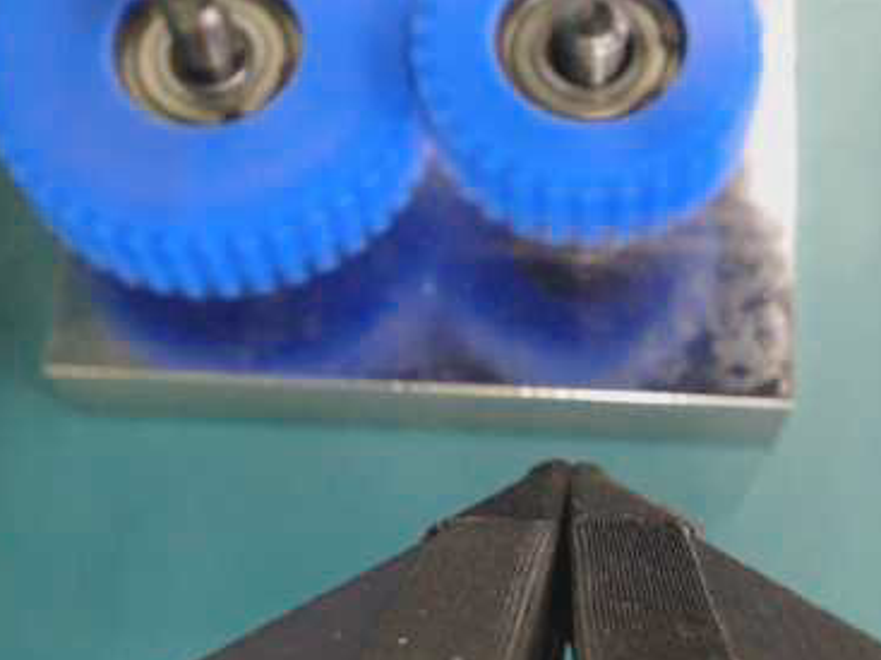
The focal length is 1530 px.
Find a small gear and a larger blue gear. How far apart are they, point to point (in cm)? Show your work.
Small gear: at (488, 135), depth ≈ 25.6 cm
Larger blue gear: at (75, 154), depth ≈ 26.0 cm
Offset across the image ≈ 7.1 cm
Depth offset = 26.0 - 25.6 = 0.4 cm
Total distance = sqrt(offset across the image^2 + depth offset^2) = sqrt(7.1^2 + 0.4^2) = 7.1 cm
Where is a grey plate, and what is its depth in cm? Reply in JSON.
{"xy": [416, 392], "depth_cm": 30.0}
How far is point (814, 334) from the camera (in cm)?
32.4
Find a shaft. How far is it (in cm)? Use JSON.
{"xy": [591, 46], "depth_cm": 26.1}
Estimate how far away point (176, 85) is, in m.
0.268
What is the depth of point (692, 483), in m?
0.312
